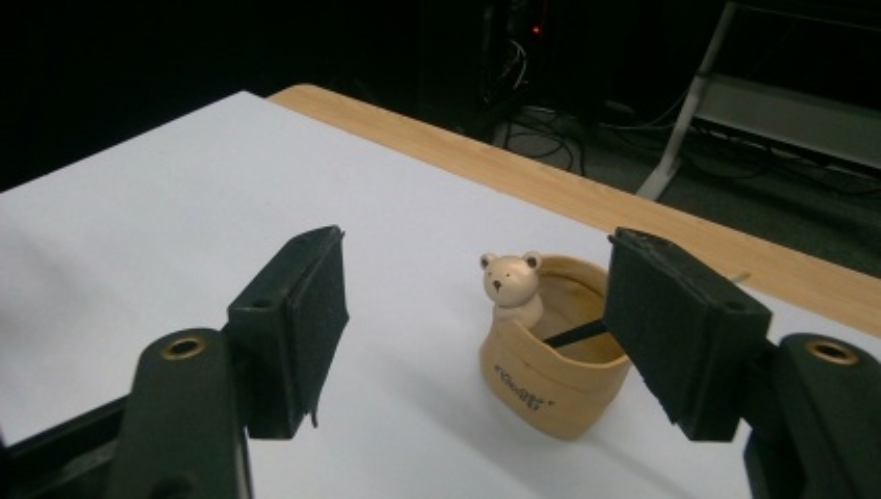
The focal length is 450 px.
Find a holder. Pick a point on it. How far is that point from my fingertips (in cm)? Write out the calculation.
Where the fingertips would meet: pixel (475, 275), depth ≈ 11.2 cm
Holder: pixel (557, 360), depth ≈ 21.2 cm
Ahead = object depth - fingertip depth = 21.2 - 11.2 = 10.0 cm
Right of the fingertips ≈ 4.7 cm
Down from the fingertips ≈ 4.6 cm
Total distance = √(ahead² + right² + down²) = √(10.0² + 4.7² + 4.6²) = 12.0 cm
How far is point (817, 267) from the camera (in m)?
0.39
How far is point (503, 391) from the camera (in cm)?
26.0
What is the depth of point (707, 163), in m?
1.73
